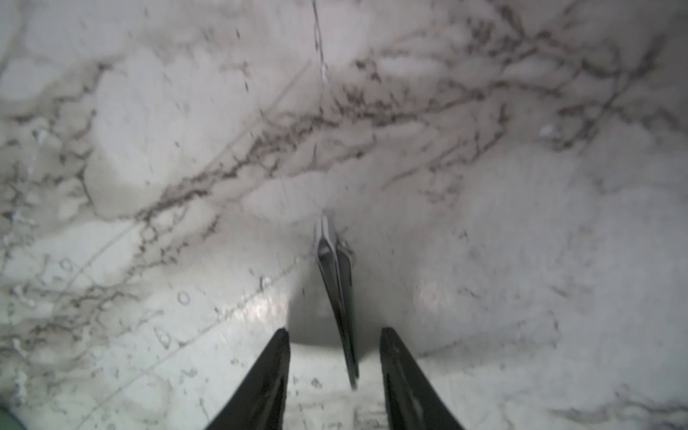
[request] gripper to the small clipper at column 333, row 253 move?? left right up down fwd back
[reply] 0.2 centimeters to the left, 3.5 centimeters up and 0.9 centimeters forward
